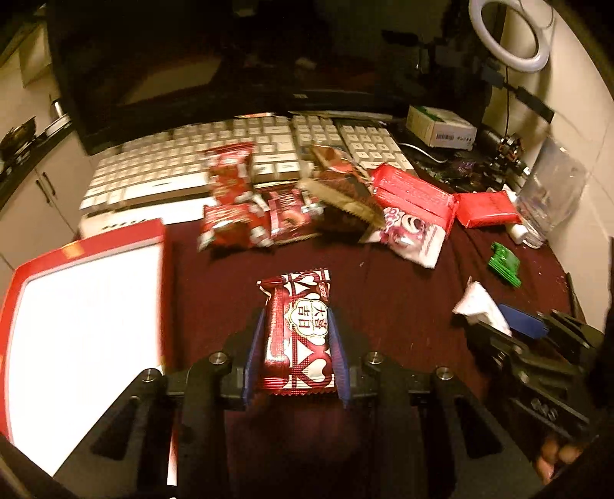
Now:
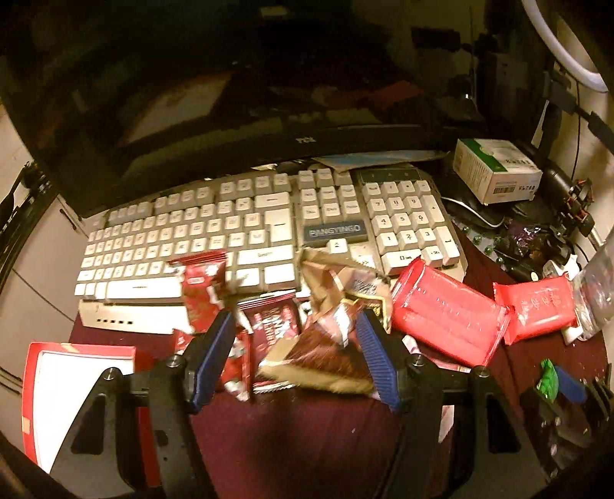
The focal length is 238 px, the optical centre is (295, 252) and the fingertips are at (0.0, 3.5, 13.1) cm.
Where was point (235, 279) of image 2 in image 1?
[253, 170]
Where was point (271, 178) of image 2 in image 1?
[273, 118]
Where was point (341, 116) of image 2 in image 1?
[318, 84]
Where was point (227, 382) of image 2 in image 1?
[254, 228]
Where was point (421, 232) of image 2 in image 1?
[384, 154]
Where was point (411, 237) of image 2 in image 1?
[377, 155]
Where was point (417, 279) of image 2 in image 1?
[385, 172]
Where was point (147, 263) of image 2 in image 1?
[169, 169]
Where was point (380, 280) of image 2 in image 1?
[361, 168]
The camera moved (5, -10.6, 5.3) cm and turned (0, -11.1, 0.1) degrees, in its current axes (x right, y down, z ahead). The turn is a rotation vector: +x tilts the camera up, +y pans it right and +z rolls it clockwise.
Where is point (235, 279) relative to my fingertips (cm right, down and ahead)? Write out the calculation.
In image 1: (253, 170)
Lens distortion: small
With the camera's turn undone = (253, 170) rotated by (0, 11.1, -0.1) degrees = (299, 171)
Parallax in y = 171 - 279 = -108 px
Pixels from centre = 171 - 252 = -81 px
Depth = (focal length × move down - pixels from centre × move ahead) / parallax = (238 × (-10.6) - (-81) × 5.3) / (-108) = (-2522.8 - (-429.3)) / (-108) = -2093.5 / (-108) = 19.4 cm
Right of the camera ≈ -5.1 cm
Down from the camera ≈ 2.3 cm
Offset = (right, down, depth) - fingertips = (-5.1, 2.3, 19.4) - (0.0, 3.5, 13.1) = (-5.1, -1.2, 6.3) cm
Is that point where the fingertips would close? no
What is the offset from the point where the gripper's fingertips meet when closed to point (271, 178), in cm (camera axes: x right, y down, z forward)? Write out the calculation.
In image 1: (273, 118)
Lens distortion: too large to triangulate
Depth by eye ≈ 23.5 cm
Right of the camera ≈ -2.5 cm
Down from the camera ≈ -7.6 cm
Offset = (right, down, depth) - fingertips = (-2.5, -7.6, 23.5) - (0.0, 3.5, 13.1) = (-2.5, -11.1, 10.4) cm
Is that point where the fingertips would close? no
